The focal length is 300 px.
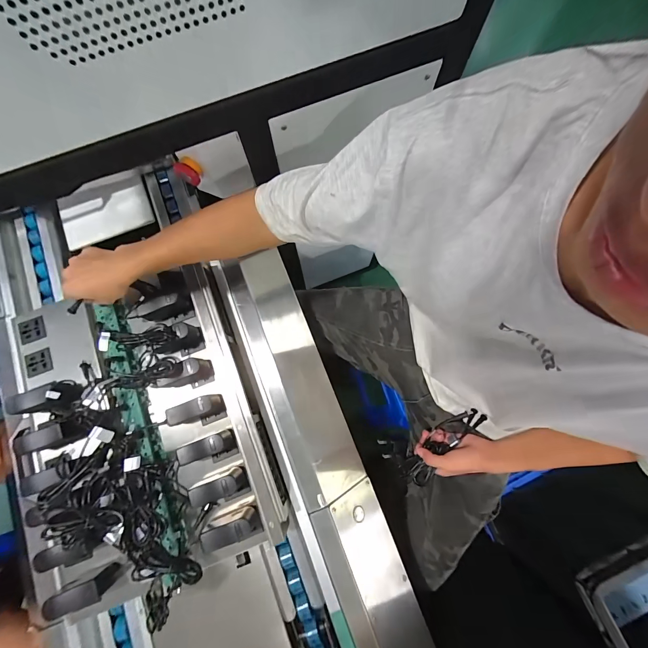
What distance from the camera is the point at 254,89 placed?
33.3 centimetres

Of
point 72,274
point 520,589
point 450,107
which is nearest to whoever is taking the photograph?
point 450,107

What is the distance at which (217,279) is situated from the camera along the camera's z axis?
0.536m

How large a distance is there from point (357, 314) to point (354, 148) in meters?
0.400

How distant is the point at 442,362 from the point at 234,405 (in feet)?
1.129

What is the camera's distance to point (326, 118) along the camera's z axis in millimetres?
407

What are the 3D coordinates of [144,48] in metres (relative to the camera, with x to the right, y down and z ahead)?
(-0.155, -0.238, 0.261)

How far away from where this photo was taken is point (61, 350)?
1.658ft

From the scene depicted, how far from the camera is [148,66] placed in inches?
10.77

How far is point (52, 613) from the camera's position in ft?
1.285

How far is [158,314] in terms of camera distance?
0.513m

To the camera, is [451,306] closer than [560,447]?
Yes

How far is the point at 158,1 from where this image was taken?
23.7 centimetres

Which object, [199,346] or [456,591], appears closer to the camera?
[199,346]

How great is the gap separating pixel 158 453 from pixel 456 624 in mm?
698

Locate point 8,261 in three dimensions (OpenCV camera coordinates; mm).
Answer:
(-578, -114, 552)

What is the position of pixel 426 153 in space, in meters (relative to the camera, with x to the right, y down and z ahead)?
(0.083, -0.137, 0.243)

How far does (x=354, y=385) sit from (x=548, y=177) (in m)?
0.964

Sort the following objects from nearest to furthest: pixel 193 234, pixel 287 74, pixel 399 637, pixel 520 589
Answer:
1. pixel 287 74
2. pixel 193 234
3. pixel 399 637
4. pixel 520 589

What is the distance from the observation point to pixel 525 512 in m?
0.802

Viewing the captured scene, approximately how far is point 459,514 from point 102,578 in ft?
1.938

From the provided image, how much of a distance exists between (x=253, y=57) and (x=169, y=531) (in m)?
0.623
